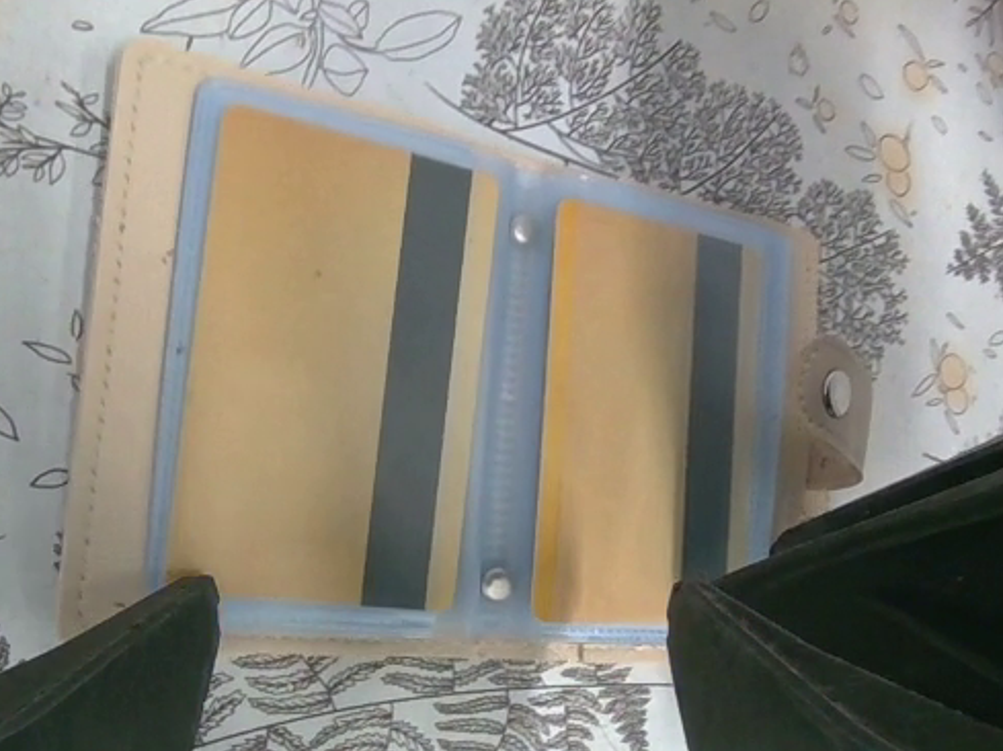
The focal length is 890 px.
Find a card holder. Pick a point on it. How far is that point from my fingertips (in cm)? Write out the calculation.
Where the fingertips would meet: at (445, 598), depth ≈ 14.9 cm
Card holder: at (456, 415), depth ≈ 17.7 cm
Ahead = object depth - fingertip depth = 17.7 - 14.9 = 2.8 cm
Right of the fingertips ≈ 0.2 cm
Down from the fingertips ≈ -3.3 cm
Total distance = √(ahead² + right² + down²) = √(2.8² + 0.2² + (-3.3)²) = 4.3 cm
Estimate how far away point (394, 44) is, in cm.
17.7
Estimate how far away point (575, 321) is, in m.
0.188
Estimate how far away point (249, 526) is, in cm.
16.1
